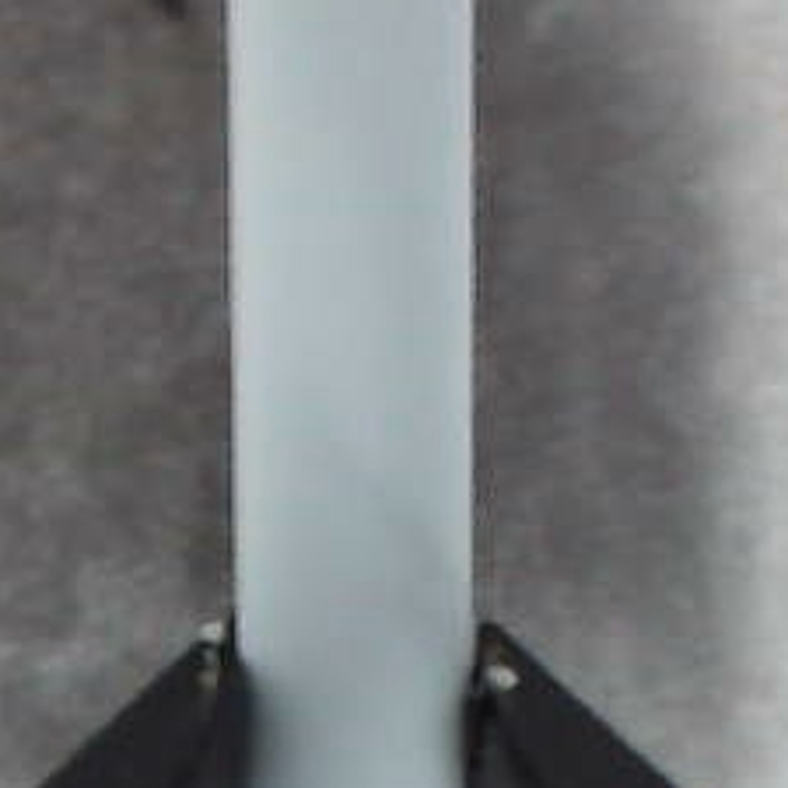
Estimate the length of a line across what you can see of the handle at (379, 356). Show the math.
Physical size ≈ 1.7 cm
Edge pixels: (234, 357), (472, 356)
Size in pixels = √((472 − 234)² + (357 − 356)²) = 238 px
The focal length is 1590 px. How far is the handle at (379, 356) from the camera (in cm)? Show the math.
Distance from the camera = focal length × physical size / size in pixels = 1590 × 1.7 / 238 = 11.4 cm
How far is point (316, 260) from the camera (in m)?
0.11
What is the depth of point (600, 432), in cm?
14.7
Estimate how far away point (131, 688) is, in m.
0.14
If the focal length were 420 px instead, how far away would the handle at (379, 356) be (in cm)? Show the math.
Distance from the camera = focal length × physical size / size in pixels = 420 × 1.7 / 238 = 3.0 cm
